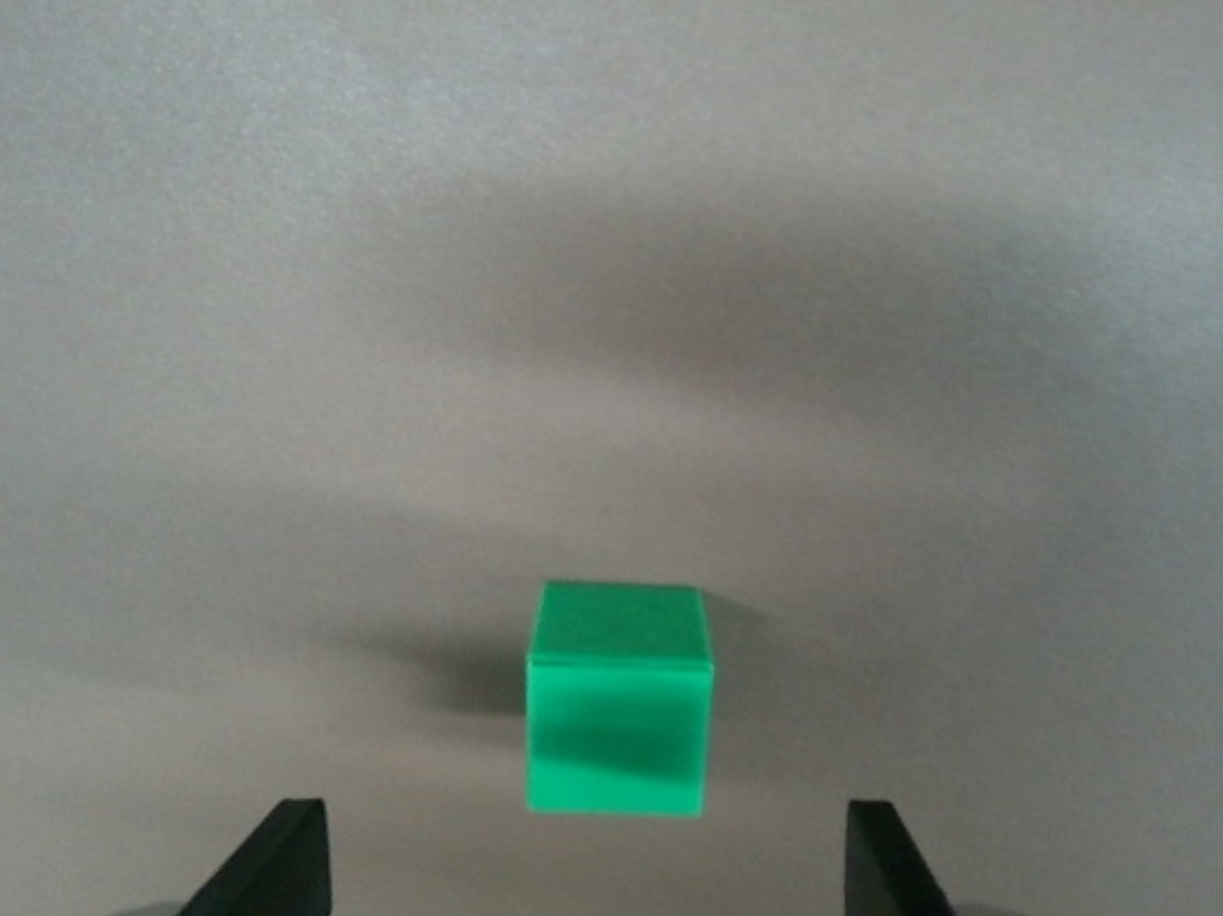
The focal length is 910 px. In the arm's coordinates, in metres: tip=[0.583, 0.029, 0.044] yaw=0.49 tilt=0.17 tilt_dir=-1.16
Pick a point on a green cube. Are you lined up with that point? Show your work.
Green cube: pixel (620, 696)
Spot straight below the gripper: (602, 744)
Gap right in the image ≈ 0.008 m
Gap up in the image ≈ 0.031 m
Image right, in the arm's axes = (cos(yaw), sin(yaw)) = (cos(0.49), sin(0.49)) = (0.882, 0.471)
Image up, in the arm's axes = (-sin(yaw), cos(yaw)) = (-0.471, 0.882)
Move = gap right × image right + gap up × image up = 0.008 × (0.882, 0.471) + 0.031 × (-0.471, 0.882) = (-0.008, 0.031) m
New position = tip + move = (0.583, 0.029) + (-0.008, 0.031) = (0.575, 0.060) m
Length of the move = √((-0.008)² + 0.031²) = 0.032 m
Lined up (within 0.02 m)? 0.032 ≥ 0.02, so no
